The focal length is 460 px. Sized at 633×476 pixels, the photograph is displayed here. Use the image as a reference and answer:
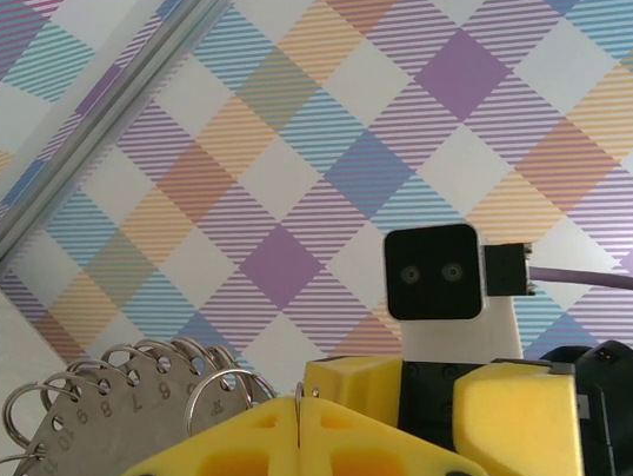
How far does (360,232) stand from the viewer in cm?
63.7

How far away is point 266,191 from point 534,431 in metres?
0.57

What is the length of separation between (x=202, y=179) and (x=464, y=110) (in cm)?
37.1

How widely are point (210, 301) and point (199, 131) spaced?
247 millimetres

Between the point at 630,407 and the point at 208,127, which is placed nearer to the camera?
the point at 630,407

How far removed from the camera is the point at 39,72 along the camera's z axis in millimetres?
536

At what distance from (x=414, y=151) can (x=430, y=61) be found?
11.9 cm

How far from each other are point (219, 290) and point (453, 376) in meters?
0.52

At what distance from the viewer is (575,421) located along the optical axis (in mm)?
113

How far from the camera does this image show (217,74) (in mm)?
664

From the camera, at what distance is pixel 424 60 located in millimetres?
622

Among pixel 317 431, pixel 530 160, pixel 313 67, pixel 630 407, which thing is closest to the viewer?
pixel 317 431

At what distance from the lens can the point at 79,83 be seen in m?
0.60

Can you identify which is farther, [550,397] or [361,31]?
[361,31]

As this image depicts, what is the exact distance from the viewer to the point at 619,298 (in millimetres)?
594

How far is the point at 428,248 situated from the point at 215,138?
0.52 meters

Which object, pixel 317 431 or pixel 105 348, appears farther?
pixel 105 348

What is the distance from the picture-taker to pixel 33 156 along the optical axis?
629 mm

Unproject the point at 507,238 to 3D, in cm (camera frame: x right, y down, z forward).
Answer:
(24.8, 0.1, 61.0)

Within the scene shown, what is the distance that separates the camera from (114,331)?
0.68 m

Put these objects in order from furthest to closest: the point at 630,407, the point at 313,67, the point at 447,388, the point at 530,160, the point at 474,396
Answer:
the point at 313,67 → the point at 530,160 → the point at 630,407 → the point at 447,388 → the point at 474,396

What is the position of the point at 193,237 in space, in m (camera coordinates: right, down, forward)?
(-0.180, -0.001, 0.669)

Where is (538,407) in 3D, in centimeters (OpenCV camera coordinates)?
(5.3, 4.0, 11.1)
